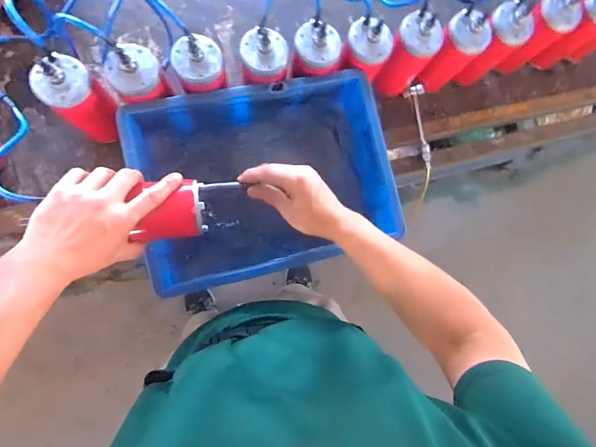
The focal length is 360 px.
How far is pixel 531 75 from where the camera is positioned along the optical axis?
751 millimetres

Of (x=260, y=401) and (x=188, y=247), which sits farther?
(x=188, y=247)

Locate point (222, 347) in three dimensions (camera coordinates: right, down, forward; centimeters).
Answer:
(-9.3, 15.3, 44.5)

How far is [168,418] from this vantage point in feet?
1.132

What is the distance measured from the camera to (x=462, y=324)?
1.345 ft

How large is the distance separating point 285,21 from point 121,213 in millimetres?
539

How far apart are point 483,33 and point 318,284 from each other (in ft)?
3.386

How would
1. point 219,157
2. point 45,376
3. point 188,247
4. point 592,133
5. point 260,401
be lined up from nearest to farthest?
point 260,401 → point 188,247 → point 219,157 → point 592,133 → point 45,376

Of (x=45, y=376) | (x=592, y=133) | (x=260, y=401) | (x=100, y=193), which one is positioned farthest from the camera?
(x=45, y=376)

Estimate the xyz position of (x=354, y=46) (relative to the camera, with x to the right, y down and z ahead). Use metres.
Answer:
(0.093, -0.286, 0.571)

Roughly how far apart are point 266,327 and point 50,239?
0.271 m

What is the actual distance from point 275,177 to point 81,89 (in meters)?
0.309

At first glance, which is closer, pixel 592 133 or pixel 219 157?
pixel 219 157

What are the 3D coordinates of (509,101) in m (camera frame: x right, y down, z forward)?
(0.464, -0.268, 0.759)

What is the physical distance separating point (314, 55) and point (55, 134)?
1.587ft

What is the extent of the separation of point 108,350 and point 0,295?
104.2 cm

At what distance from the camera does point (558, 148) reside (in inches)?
49.41

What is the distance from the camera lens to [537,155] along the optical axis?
1386 millimetres

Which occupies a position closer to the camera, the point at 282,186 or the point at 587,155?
the point at 282,186

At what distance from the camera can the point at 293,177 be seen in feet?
1.526

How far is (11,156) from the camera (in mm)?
646

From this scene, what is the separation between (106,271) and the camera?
4.326 feet

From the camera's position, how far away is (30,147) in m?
0.649
